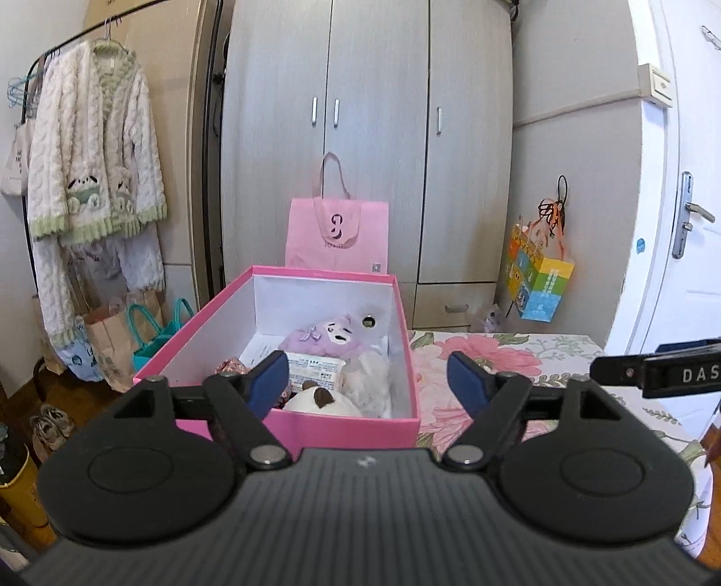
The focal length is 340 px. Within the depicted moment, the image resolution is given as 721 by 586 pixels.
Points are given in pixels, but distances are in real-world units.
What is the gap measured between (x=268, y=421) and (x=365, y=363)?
15.5 centimetres

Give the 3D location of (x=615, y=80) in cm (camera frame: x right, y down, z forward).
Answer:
(62.9, -49.7, 55.4)

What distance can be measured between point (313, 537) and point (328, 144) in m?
1.141

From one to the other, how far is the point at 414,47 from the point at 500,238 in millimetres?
802

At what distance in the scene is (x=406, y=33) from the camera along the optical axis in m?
0.958

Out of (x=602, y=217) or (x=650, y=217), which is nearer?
(x=650, y=217)

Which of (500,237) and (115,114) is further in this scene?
(500,237)

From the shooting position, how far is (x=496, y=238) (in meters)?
1.254

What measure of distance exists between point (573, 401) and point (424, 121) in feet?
3.838

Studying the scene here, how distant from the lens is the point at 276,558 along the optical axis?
34 millimetres

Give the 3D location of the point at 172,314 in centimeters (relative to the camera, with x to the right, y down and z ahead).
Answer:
(-81.7, 15.5, 126.6)

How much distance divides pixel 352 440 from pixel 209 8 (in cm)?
153.3

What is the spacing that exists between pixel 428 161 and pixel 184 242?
98.3cm

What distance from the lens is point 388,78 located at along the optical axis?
3.321 ft

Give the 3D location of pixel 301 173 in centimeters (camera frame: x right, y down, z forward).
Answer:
(-21.1, -35.1, 108.3)

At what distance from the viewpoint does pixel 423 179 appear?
45.05 inches

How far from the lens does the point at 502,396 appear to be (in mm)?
84

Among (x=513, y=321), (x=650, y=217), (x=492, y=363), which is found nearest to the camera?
(x=492, y=363)

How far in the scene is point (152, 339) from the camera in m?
1.030

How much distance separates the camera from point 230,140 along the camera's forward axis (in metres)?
1.012

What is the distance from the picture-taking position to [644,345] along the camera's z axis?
65.8 cm

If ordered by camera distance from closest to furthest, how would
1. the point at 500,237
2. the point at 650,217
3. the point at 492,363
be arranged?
the point at 492,363 → the point at 650,217 → the point at 500,237

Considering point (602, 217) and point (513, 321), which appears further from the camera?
point (513, 321)
